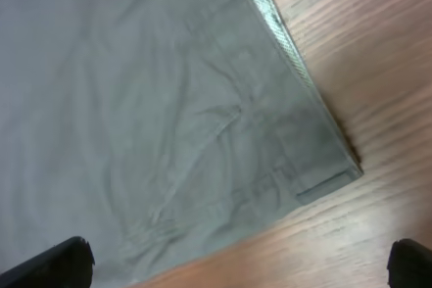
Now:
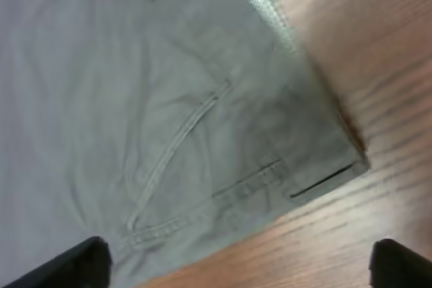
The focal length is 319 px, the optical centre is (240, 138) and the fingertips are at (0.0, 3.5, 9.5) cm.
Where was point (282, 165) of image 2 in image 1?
[291, 167]
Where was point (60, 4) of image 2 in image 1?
[121, 28]
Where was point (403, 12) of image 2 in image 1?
[388, 58]
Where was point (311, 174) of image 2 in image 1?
[315, 176]
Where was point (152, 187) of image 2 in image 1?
[179, 184]
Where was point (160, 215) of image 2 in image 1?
[183, 209]
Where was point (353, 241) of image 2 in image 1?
[348, 244]
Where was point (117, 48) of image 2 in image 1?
[162, 66]
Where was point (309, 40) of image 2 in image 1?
[315, 74]
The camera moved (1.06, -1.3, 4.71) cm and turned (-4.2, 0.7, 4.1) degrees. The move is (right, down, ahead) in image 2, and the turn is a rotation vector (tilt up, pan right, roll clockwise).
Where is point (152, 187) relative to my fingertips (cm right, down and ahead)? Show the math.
Match in image 1: (179, 184)
Lens distortion: small
With the camera's turn undone = (179, 184) rotated by (4.2, -0.7, -4.1) degrees = (178, 165)
Shift in x = 178 − 152 = 26 px
Pixels from centre = 178 − 240 = -62 px
Depth = (focal length × move right − pixels from centre × move ahead) / shift = (319 × 1.06 − (-62) × 4.71) / 26 = (338.14 − (-292.02)) / 26 = 630.16 / 26 = 24.2 cm
Right of the camera = (x − centre x) × depth / focal length = (152 − 240) × 24.2 / 319 = -6.7 cm
Down from the camera = (y − centre y) × depth / focal length = (187 − 138) × 24.2 / 319 = 3.7 cm
From the fingertips = (right, down, depth) − fingertips = (-6.7, 3.7, 24.2) − (0.0, 3.5, 9.5) = (-6.7, 0.2, 14.7) cm
Between the fingers? no
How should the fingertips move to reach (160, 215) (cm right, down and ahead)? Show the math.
Match in image 1: (183, 209)
Lens distortion: small
With the camera's turn undone = (183, 209) rotated by (4.2, -0.7, -4.1) degrees = (184, 189)
Shift in y = 189 − 215 = -26 px
Pixels from centre = 189 − 138 = 51 px
Depth = (focal length × move down − pixels from centre × move ahead) / shift = (319 × (-1.3) − 51 × 4.71) / (-26) = (-414.7 − 240.21) / (-26) = -654.91 / (-26) = 25.2 cm
Right of the camera = (x − centre x) × depth / focal length = (160 − 240) × 25.2 / 319 = -6.3 cm
Down from the camera = (y − centre y) × depth / focal length = (215 − 138) × 25.2 / 319 = 6.1 cm
From the fingertips = (right, down, depth) − fingertips = (-6.3, 6.1, 25.2) − (0.0, 3.5, 9.5) = (-6.3, 2.6, 15.7) cm
Between the fingers? no
